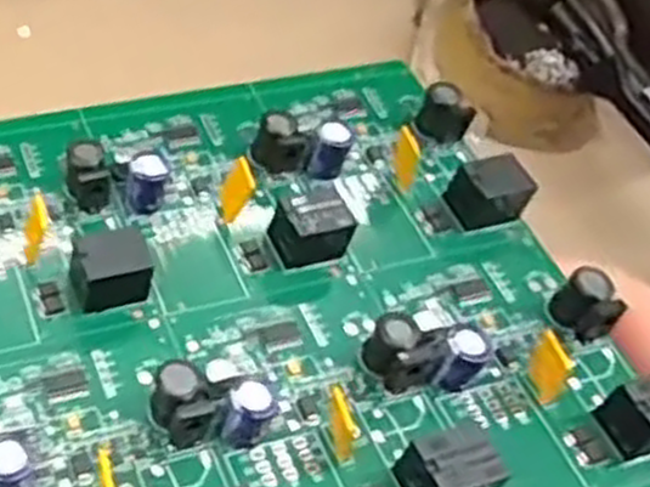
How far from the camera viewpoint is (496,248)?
0.818 ft

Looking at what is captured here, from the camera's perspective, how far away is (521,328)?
0.23 meters

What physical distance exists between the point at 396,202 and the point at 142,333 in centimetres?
7.9

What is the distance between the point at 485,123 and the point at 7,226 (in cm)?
33.0

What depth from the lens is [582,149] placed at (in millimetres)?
508

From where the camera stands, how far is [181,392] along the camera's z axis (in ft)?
0.60

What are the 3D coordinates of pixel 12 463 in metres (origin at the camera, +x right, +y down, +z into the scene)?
(-0.057, 0.040, 0.165)

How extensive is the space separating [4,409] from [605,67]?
1.193ft

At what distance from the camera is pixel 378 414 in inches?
8.29

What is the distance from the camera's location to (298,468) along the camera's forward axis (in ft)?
0.65

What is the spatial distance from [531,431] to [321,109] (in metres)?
0.10

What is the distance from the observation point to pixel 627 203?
0.50 metres

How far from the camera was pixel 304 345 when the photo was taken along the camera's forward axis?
21.6cm

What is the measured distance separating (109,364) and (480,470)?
7.5 centimetres

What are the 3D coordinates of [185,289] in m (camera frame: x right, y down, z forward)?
(-0.032, 0.011, 0.216)

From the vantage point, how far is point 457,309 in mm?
234

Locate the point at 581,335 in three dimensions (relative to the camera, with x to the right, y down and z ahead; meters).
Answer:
(0.055, 0.020, 0.237)

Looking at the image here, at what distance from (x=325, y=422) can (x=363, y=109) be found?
0.10 metres
